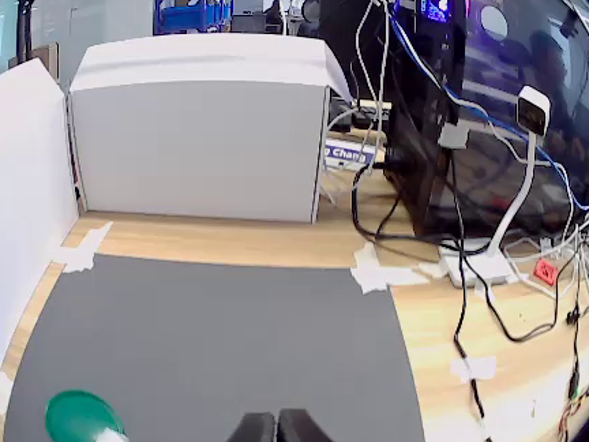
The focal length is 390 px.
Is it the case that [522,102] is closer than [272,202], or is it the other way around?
[522,102]

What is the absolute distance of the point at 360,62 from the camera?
1.680 ft

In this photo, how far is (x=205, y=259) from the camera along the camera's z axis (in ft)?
1.438

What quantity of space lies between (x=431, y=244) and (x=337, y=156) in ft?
0.891

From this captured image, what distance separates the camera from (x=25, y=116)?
0.312m

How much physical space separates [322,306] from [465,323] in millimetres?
166

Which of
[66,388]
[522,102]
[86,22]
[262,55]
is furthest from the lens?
[86,22]

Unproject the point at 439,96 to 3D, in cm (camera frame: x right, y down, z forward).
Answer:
(17.7, -14.7, 40.8)

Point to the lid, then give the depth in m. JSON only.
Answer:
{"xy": [78, 423], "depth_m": 0.220}

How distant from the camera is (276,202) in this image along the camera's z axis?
49.9cm

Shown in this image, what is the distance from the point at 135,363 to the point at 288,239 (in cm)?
25.2

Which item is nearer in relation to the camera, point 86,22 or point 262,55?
point 262,55

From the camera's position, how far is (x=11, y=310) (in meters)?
0.288

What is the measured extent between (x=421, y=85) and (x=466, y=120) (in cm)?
8.7

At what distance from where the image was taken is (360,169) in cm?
59.6

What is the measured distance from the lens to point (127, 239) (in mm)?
458

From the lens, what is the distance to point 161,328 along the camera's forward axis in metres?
0.344

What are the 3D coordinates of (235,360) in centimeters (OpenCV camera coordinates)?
(-5.1, 12.5, 32.1)
